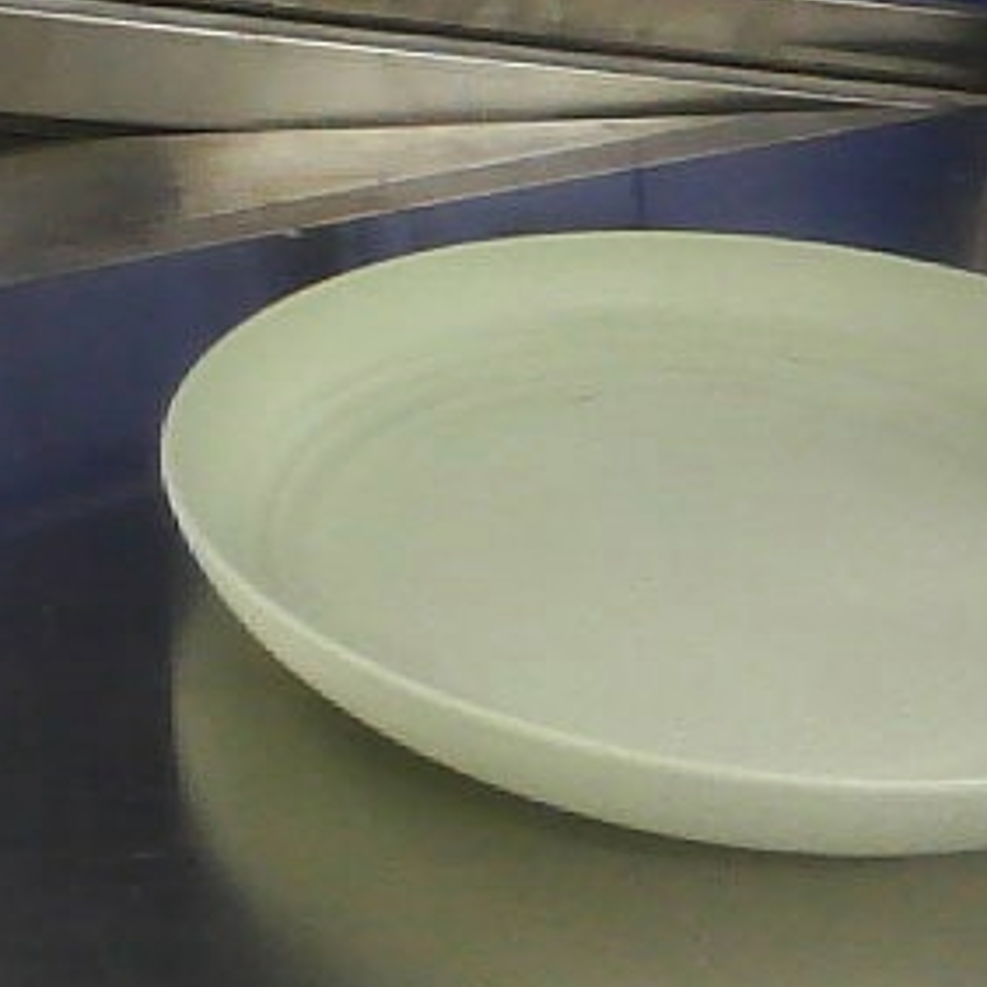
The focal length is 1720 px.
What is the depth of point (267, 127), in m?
0.656
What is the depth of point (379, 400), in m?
0.414
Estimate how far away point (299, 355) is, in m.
0.409
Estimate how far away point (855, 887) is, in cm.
27.6
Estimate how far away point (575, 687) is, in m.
0.309
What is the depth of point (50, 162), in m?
0.653
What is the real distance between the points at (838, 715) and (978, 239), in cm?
48.5
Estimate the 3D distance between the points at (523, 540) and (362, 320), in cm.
8.8
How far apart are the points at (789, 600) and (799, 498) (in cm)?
4.0
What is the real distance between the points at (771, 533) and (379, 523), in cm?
8.1
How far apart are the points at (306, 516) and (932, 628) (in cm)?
12.6
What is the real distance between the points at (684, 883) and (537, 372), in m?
0.173
